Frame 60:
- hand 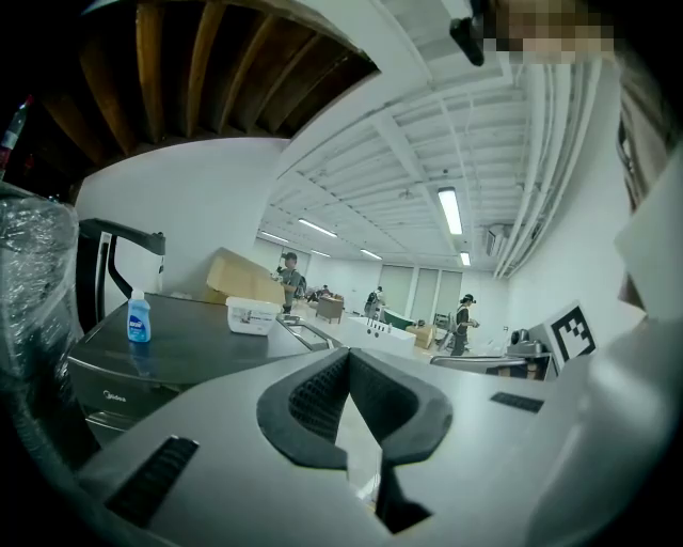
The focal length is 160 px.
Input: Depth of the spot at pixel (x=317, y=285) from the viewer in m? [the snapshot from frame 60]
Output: 5.95
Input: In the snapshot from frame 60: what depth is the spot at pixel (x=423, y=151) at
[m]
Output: 1.40
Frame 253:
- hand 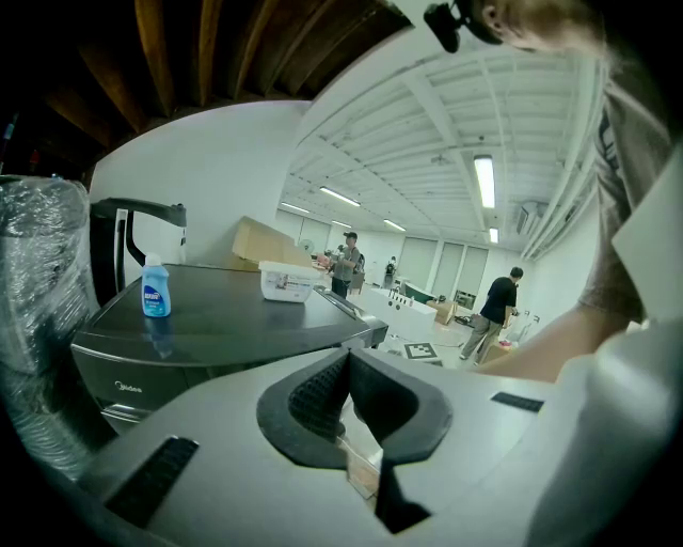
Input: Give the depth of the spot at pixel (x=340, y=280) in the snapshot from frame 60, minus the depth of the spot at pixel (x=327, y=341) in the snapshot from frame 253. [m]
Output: 5.29
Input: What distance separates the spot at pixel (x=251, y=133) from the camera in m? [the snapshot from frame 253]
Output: 1.09
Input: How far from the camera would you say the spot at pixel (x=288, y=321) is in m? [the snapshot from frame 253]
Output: 0.34
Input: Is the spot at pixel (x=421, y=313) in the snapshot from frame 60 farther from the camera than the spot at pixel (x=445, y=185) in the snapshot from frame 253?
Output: yep
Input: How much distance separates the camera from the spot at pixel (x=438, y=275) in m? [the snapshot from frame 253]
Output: 4.47
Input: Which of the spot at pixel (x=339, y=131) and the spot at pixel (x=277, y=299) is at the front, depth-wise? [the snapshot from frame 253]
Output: spot at pixel (x=277, y=299)
